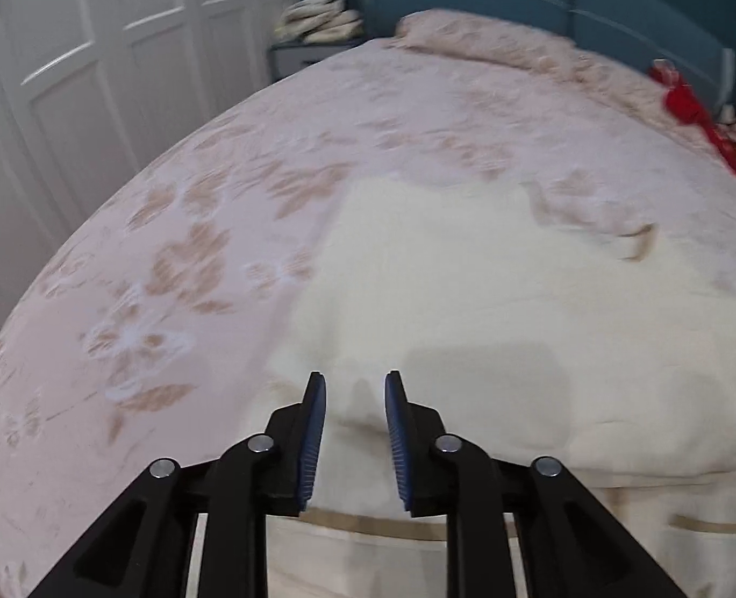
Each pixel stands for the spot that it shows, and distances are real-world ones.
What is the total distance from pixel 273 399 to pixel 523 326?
6.83 inches

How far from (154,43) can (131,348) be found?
116.2 centimetres

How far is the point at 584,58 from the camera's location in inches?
30.13

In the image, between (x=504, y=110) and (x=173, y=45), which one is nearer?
(x=504, y=110)

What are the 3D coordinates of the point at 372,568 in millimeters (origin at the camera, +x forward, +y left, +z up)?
(126, -4, -136)

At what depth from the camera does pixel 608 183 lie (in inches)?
15.66

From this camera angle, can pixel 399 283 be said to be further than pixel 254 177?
No

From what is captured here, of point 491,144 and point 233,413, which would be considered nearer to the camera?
point 233,413

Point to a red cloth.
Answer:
(687, 101)

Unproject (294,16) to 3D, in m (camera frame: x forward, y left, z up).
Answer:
(1.146, 0.342, 1.374)

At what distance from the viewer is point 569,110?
616 millimetres

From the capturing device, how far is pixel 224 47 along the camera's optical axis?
1.011m

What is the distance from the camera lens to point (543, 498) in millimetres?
56

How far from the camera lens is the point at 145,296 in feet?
0.842

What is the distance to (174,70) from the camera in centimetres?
84.2

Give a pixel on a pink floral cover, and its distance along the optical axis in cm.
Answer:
(183, 267), 27.9 cm

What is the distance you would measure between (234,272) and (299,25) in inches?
62.43

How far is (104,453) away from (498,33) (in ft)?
4.585

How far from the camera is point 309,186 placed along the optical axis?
1.175ft
